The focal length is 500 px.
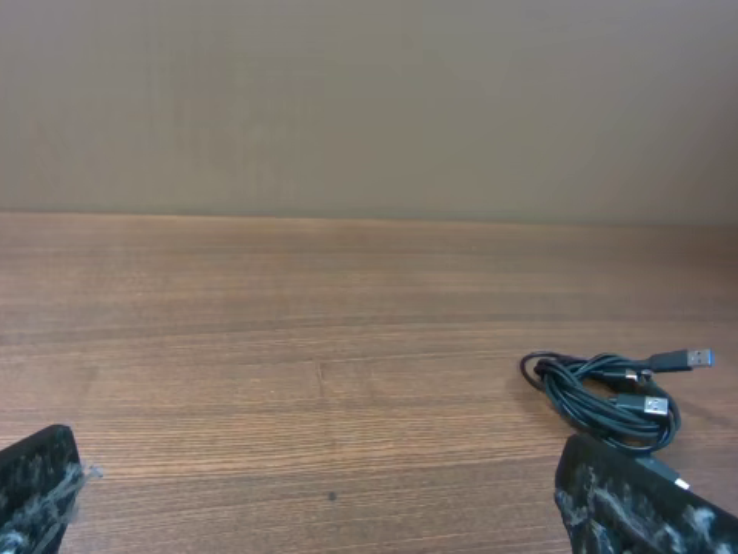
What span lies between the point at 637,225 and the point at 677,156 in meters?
0.10

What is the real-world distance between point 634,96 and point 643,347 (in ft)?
1.17

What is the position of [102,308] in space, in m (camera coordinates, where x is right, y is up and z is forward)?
(-0.227, -0.027, 0.406)

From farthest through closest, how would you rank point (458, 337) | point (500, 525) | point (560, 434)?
point (458, 337), point (560, 434), point (500, 525)

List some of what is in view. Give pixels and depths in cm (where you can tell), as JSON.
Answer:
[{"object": "plain wall", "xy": [325, 93], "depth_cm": 56.5}, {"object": "cables", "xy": [609, 394]}]

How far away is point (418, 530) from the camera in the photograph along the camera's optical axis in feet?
0.90

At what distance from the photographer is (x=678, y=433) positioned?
0.38 metres

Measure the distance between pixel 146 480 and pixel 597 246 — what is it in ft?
1.93

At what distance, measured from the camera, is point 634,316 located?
1.692ft

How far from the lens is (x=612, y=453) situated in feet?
0.28

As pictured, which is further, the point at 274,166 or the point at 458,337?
the point at 274,166

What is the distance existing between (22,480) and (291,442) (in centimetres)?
25.1

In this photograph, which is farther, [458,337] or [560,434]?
[458,337]

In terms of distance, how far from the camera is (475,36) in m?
0.57

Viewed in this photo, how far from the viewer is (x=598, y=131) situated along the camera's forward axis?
0.67m

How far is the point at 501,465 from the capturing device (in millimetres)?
324

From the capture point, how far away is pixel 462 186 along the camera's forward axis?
2.190 feet

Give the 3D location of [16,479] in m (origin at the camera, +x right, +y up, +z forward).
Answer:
(-0.054, -0.031, 0.071)
